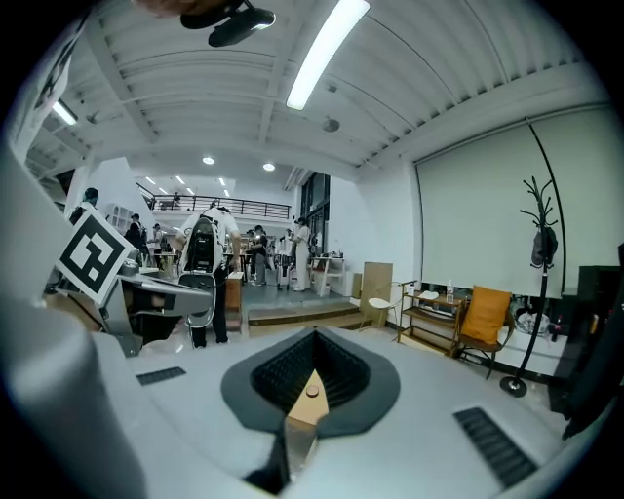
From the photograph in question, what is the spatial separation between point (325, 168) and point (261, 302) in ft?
8.441

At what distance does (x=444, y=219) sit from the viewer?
4.976 ft

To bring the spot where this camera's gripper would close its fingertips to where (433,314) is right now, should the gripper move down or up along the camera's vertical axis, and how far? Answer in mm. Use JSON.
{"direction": "down", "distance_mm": 660}

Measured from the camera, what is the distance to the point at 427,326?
1.479 metres

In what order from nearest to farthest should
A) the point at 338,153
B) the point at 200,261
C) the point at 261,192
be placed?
the point at 200,261
the point at 338,153
the point at 261,192

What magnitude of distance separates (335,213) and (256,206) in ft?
9.982

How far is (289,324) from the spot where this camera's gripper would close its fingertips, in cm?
211.3

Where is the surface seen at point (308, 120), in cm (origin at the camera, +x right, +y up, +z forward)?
(-10.5, 180.2, 162.2)

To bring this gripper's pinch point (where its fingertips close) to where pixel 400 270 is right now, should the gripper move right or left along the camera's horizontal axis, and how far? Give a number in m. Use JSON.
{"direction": "right", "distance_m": 1.203}

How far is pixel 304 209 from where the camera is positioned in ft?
18.077

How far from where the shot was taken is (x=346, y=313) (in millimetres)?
2349

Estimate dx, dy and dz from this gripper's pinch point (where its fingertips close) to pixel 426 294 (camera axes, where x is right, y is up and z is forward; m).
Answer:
(1.211, -0.412, 1.259)

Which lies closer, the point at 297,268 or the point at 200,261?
the point at 200,261

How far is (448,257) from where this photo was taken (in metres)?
1.456

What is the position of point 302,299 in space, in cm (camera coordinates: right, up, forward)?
(-24.1, -84.5, 255.2)

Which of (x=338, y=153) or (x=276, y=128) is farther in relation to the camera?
(x=338, y=153)

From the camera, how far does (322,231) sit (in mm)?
4860

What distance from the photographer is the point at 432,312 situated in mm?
1408

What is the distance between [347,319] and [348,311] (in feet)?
0.698

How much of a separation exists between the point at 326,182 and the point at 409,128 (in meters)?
3.358

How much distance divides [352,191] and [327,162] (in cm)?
88.1

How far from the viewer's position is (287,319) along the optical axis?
1966 mm

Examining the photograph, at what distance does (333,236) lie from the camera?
3.662 meters

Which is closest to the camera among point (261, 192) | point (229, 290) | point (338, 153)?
point (229, 290)

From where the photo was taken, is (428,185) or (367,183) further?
(367,183)

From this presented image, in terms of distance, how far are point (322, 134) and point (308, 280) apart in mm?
2893

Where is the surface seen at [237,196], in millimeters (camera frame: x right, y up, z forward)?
(-2804, 1990, 4713)
